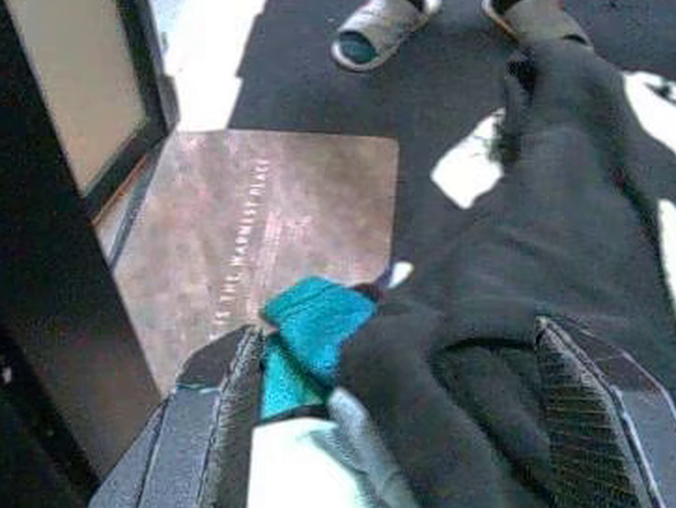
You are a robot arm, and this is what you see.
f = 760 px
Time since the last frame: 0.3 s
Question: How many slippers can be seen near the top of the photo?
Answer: There are two slippers.

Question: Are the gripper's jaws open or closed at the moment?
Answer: The gripper is open, with its two jaws spread apart.

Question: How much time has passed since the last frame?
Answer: 0.3 s

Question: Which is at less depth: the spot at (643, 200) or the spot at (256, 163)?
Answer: the spot at (643, 200)

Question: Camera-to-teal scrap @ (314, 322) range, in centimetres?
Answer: 28.2cm

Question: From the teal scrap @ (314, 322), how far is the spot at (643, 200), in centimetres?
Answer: 12.0cm

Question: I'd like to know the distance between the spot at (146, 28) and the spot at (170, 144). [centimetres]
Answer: 16.5cm

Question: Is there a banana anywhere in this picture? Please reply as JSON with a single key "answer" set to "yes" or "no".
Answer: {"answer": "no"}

